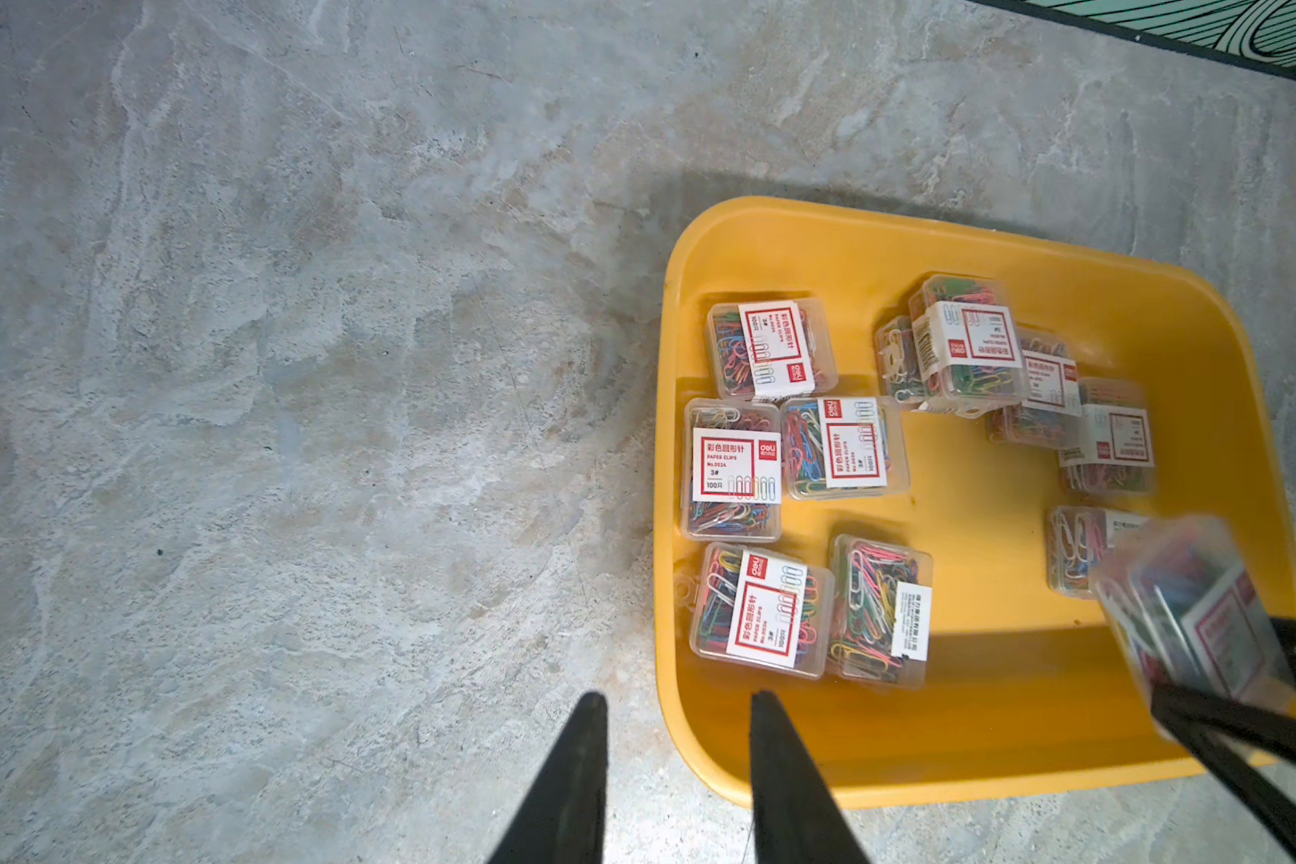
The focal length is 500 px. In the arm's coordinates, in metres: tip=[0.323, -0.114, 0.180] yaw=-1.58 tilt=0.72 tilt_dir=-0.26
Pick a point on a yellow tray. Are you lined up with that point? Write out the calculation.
Yellow tray: pixel (1025, 717)
Going straight down, the gripper lands at: (608, 609)
Error right in the picture ≈ 0.221 m
Error up in the picture ≈ -0.055 m
Picture right, in the arm's axes = (cos(yaw), sin(yaw)) = (cos(-1.58), sin(-1.58)) = (-0.009, -1.000)
Picture up, in the arm's axes = (-sin(yaw), cos(yaw)) = (1.000, -0.009)
Move = error right * picture right + error up * picture up = 0.221 * (-0.009, -1.000) + (-0.055) * (1.000, -0.009) = (-0.057, -0.221) m
New position = tip + move = (0.323, -0.114) + (-0.057, -0.221) = (0.266, -0.335) m
Distance to move = sqrt((-0.057)^2 + (-0.221)^2) = 0.228 m
Lined up (within 0.02 m)? 0.228 >= 0.02, so no
